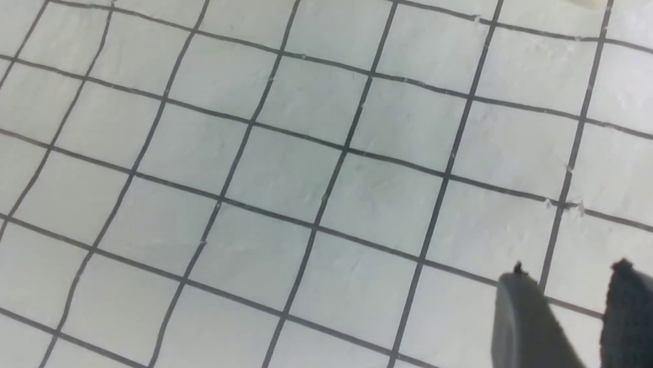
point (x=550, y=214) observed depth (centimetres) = 25
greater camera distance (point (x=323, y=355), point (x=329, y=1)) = point (x=329, y=1)
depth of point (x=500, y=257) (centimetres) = 25
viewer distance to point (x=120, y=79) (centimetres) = 32
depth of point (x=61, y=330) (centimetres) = 28
